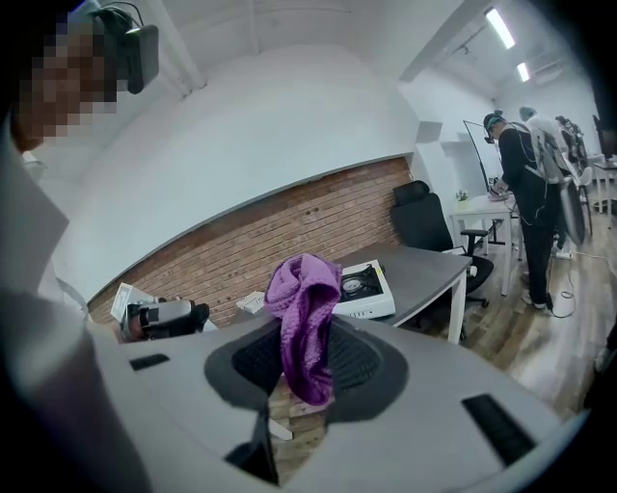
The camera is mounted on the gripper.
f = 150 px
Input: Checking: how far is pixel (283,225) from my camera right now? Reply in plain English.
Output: 112.7 cm.
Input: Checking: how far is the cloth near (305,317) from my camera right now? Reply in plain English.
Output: 8.8 cm.
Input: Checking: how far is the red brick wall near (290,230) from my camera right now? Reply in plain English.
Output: 113.5 cm.
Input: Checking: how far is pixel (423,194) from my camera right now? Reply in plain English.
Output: 103.6 cm.
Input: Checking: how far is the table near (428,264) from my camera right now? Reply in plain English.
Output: 55.7 cm.
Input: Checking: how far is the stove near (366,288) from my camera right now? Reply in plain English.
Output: 47.5 cm.
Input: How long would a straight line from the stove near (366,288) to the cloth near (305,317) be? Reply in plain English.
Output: roughly 45.6 cm
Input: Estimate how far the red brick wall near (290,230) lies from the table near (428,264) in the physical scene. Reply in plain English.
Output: Straight line: 92.2 cm.
